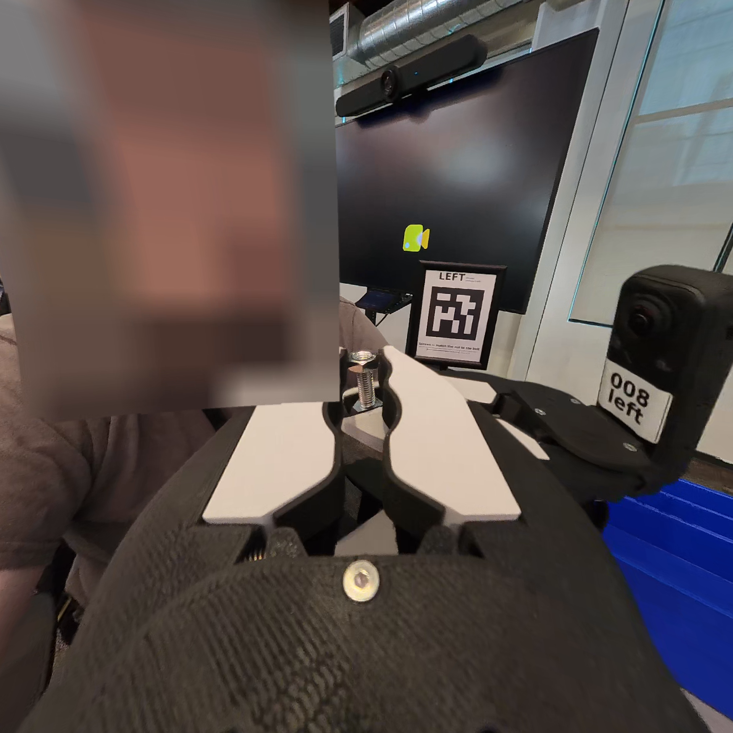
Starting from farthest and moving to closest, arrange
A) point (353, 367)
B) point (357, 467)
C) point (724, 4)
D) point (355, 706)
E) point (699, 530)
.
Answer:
point (724, 4) → point (357, 467) → point (699, 530) → point (353, 367) → point (355, 706)

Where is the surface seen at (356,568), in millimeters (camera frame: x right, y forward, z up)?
(-2, 52, -34)

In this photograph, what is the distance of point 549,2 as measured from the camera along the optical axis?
1.979 m

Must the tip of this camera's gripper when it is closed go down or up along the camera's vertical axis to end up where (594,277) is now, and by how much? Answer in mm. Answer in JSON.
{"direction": "up", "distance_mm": 685}

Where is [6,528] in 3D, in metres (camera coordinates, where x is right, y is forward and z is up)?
(-0.231, 0.198, -0.104)

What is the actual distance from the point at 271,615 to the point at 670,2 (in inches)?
137.59

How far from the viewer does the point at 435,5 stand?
6.843ft

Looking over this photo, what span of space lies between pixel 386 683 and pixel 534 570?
0.032m

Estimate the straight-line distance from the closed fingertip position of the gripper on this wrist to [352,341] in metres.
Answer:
0.288

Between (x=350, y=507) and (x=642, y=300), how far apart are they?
1392mm

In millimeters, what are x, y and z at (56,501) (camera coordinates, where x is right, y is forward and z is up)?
(-227, 225, -99)

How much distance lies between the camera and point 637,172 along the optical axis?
83.72 inches

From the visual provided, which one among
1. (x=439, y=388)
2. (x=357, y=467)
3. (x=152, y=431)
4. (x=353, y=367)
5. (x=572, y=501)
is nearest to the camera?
(x=572, y=501)

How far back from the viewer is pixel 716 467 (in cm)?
199.0

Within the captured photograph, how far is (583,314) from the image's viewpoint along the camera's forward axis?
8.098ft

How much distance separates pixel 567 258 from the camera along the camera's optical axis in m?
2.413

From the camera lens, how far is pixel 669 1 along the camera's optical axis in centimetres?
190.0

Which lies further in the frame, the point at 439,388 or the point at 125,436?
the point at 125,436

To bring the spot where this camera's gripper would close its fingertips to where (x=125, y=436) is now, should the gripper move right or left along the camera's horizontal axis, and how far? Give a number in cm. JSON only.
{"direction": "left", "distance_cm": 21.4}

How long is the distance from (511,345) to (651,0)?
7.409ft

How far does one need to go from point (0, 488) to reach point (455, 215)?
5.412ft

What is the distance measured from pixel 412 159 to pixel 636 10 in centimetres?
190.8

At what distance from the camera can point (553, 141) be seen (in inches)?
45.62

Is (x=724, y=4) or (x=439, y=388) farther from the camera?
(x=724, y=4)

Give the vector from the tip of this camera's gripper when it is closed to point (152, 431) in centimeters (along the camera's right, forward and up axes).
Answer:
(-20.7, 15.3, -6.9)

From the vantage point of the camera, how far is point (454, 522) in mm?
63

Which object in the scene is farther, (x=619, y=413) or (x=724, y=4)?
(x=724, y=4)
